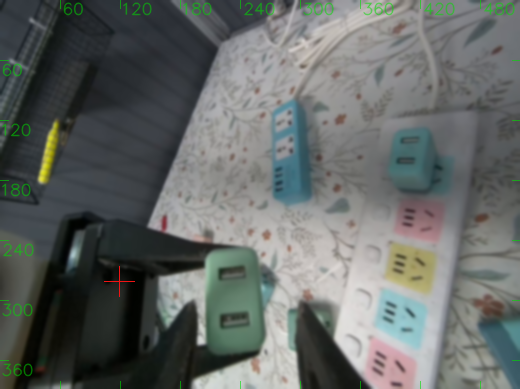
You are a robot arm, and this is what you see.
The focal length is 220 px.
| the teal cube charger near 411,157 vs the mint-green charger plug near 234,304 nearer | The mint-green charger plug. |
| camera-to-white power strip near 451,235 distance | 185 millimeters. |
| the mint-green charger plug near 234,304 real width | 25 millimeters. |
